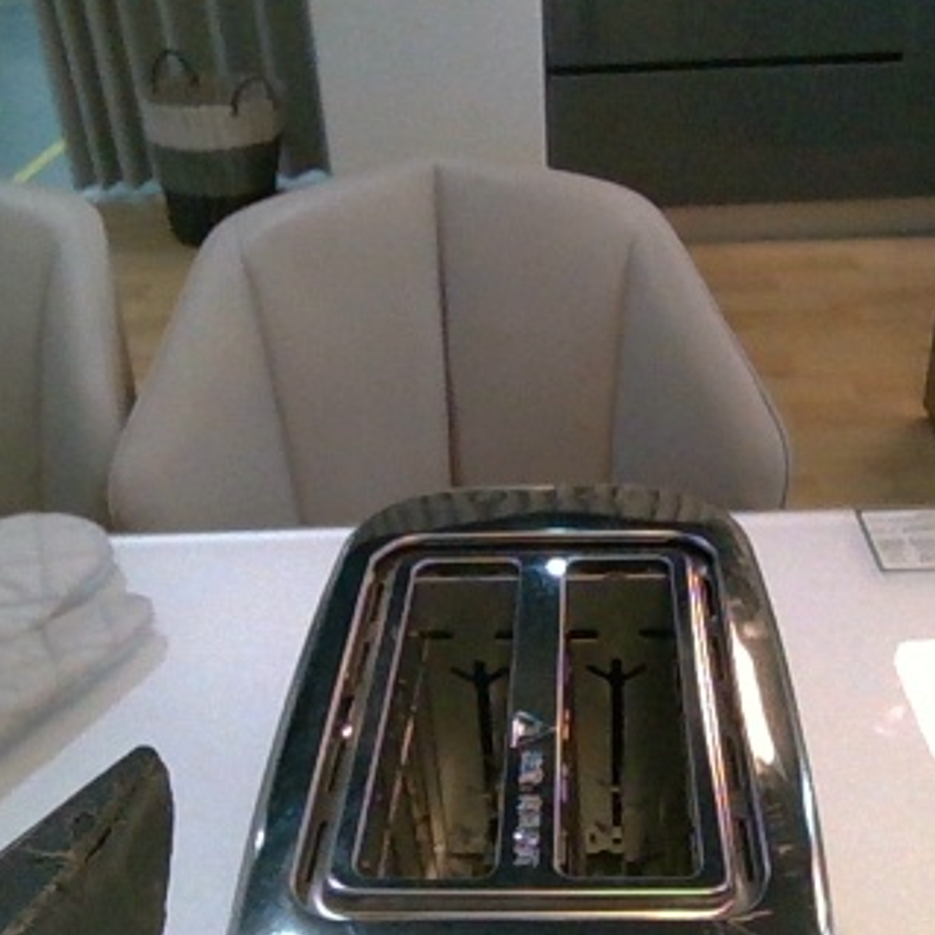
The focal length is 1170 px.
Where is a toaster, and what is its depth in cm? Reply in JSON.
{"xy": [531, 933], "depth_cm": 28.2}
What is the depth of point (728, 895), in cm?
29.2
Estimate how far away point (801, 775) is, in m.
0.328
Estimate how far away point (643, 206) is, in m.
0.922
